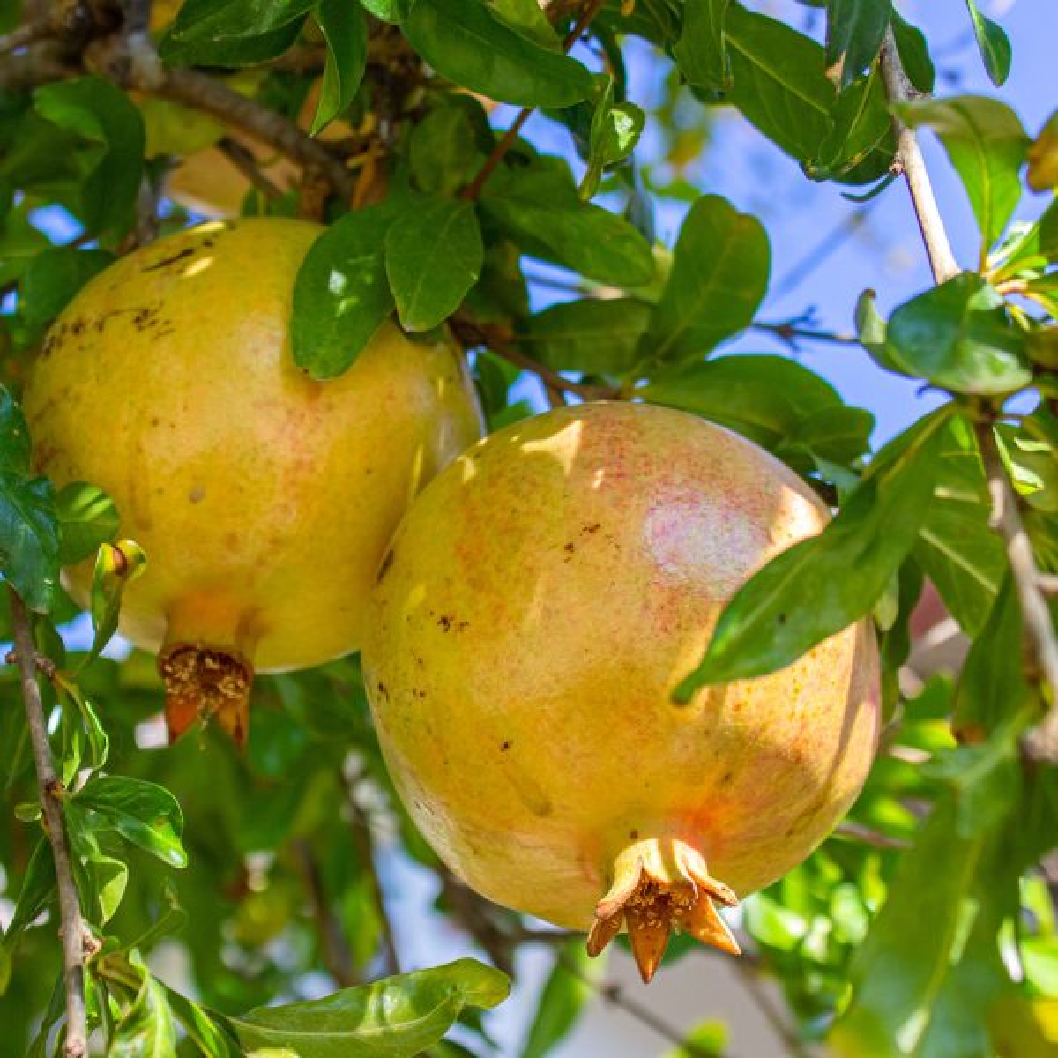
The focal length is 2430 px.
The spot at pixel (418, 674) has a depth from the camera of 447 mm.
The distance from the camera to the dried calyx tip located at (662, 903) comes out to 446 mm.
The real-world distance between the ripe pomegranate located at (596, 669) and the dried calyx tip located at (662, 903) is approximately 50 mm.
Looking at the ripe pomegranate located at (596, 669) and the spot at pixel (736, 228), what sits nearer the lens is the ripe pomegranate located at (596, 669).
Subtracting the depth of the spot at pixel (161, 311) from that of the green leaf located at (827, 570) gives -98 mm.
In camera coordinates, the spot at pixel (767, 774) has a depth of 436 mm.
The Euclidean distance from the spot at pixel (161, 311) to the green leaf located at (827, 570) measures 163 mm.
